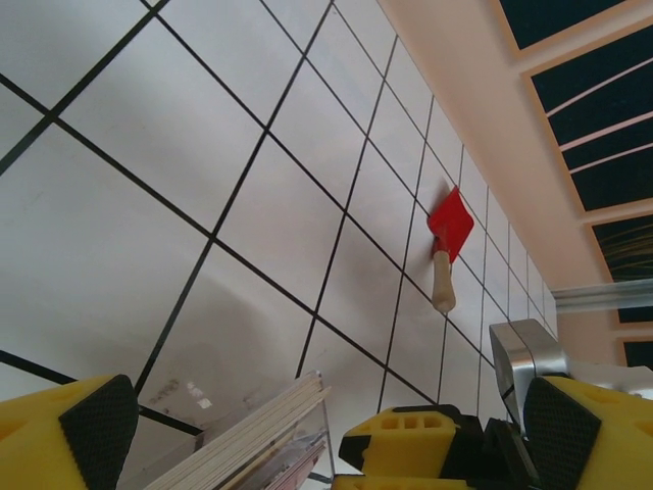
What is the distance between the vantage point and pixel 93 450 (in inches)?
3.13

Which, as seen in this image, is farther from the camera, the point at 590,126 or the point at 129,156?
the point at 590,126

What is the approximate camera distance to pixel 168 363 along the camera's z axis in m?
0.208

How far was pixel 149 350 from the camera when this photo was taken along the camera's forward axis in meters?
0.202

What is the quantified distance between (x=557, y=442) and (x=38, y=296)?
7.58 inches

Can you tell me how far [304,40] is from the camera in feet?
1.161

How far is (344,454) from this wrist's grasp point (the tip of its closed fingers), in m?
0.154

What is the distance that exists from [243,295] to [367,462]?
0.120 m

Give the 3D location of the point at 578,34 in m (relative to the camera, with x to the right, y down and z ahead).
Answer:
(0.316, -0.266, 0.499)

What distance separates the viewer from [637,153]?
24.04 inches

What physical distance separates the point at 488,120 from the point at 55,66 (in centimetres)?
58.5

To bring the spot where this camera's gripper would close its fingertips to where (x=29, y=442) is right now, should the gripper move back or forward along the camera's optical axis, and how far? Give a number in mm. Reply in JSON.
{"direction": "back", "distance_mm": 30}

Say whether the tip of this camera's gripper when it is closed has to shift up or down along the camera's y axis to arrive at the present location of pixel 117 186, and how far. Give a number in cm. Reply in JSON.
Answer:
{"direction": "up", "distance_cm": 6.5}

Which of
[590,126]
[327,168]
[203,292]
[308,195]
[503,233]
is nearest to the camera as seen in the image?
[203,292]

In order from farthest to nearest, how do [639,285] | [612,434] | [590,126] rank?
[639,285], [590,126], [612,434]

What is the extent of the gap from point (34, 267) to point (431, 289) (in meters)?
0.369

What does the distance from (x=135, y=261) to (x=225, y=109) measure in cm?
12.3

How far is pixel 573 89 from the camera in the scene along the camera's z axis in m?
0.555

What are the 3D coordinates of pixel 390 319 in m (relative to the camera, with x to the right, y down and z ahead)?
(0.061, 0.066, 0.374)

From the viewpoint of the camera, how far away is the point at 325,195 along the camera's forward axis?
33.6cm

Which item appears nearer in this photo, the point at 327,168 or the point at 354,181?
the point at 327,168

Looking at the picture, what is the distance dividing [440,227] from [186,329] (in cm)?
34.6

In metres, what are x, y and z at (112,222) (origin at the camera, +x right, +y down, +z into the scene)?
(-0.106, -0.013, 0.200)

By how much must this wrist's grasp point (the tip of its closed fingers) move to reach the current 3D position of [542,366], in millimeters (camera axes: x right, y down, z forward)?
(88, 15, 71)

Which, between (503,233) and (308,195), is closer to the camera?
(308,195)

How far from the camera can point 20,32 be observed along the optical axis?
18.5cm

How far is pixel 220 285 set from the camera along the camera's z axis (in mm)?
241
